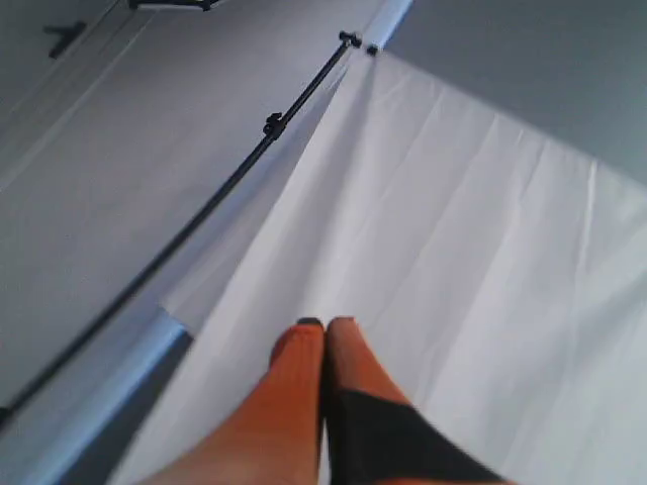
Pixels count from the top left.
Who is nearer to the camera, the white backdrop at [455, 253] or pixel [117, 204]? the white backdrop at [455, 253]
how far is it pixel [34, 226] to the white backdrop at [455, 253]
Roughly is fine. ~0.70 m
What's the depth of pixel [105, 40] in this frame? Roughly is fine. ~0.98 m
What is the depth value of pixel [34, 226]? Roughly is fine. ~0.86 m
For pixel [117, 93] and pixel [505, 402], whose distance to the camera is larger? pixel [117, 93]
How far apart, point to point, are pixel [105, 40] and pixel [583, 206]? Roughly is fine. ~0.89 m
